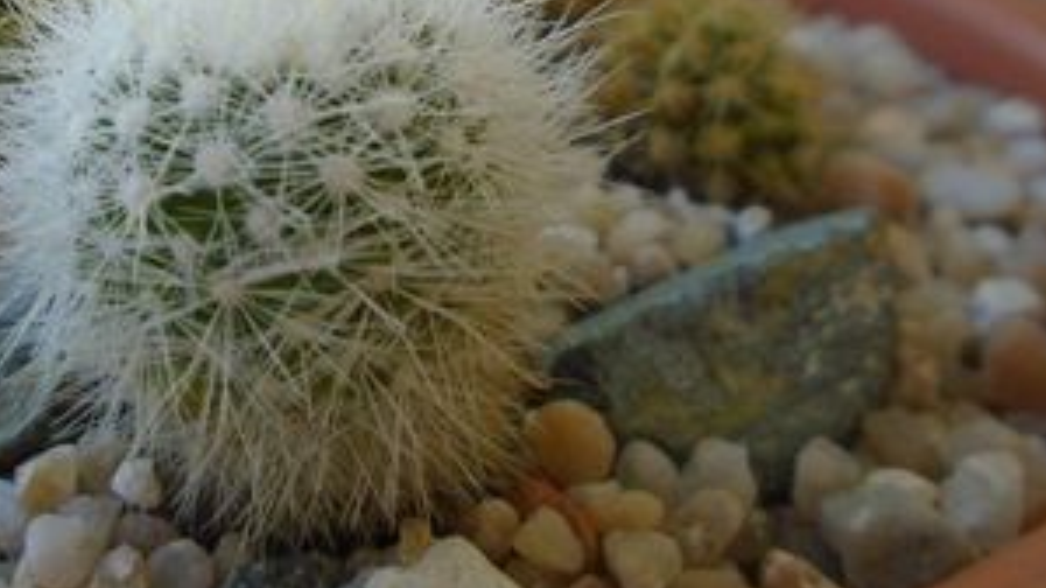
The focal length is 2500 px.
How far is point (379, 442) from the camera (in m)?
0.188
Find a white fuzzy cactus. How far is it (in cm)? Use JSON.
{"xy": [285, 201], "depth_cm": 17.6}
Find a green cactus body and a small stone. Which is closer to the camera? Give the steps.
Green cactus body: pixel (711, 96), depth: about 24.9 cm
Small stone: pixel (746, 344), depth: about 21.7 cm
Depths: 21.7 < 24.9
Answer: small stone
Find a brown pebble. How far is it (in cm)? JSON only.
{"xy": [869, 183], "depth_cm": 25.5}
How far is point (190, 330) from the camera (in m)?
0.180
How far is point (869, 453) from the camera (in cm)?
21.9
